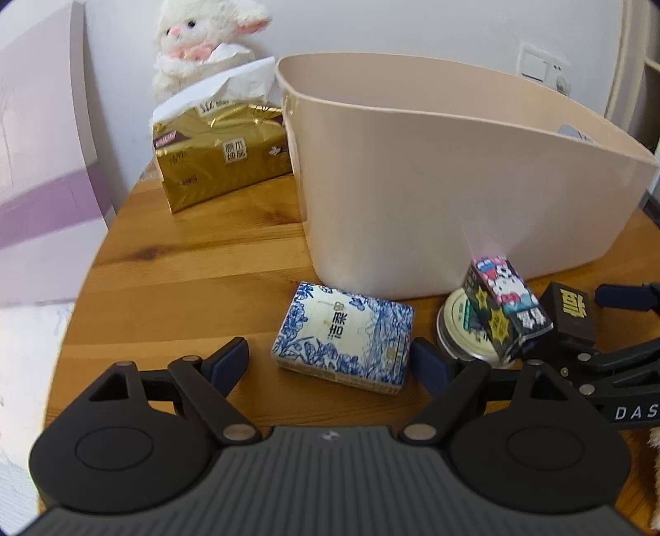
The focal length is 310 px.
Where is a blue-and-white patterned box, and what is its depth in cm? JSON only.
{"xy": [335, 335], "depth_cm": 14.7}
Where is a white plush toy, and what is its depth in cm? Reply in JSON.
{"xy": [196, 32], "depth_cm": 26.5}
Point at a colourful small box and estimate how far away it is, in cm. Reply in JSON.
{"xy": [512, 317], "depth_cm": 12.4}
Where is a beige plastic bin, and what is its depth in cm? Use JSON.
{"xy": [425, 164], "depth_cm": 10.6}
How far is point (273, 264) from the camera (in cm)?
21.3
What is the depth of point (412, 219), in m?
0.128
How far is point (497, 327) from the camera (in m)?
0.135
